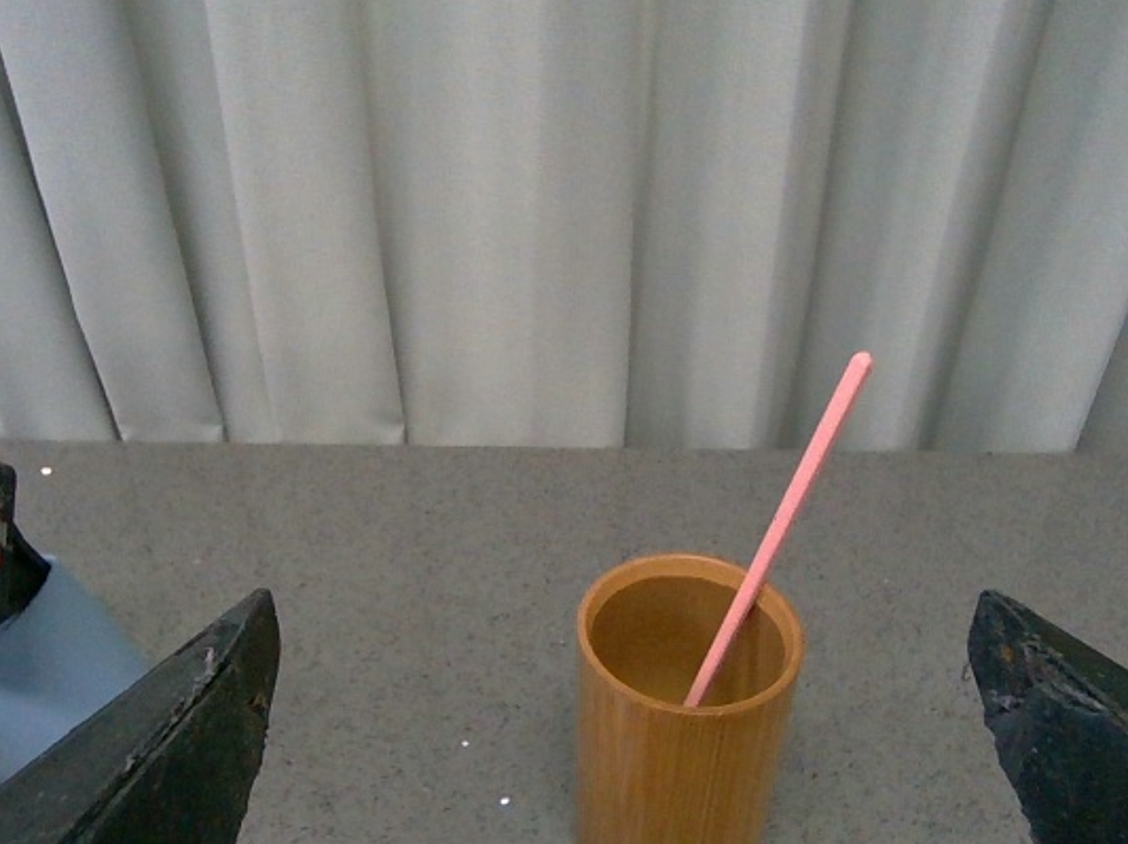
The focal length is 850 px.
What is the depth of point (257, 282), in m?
0.58
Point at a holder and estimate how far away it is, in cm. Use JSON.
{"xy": [686, 751], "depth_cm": 28.7}
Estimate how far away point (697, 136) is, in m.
0.57
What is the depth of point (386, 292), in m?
0.61
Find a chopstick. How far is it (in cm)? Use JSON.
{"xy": [781, 519], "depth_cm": 29.6}
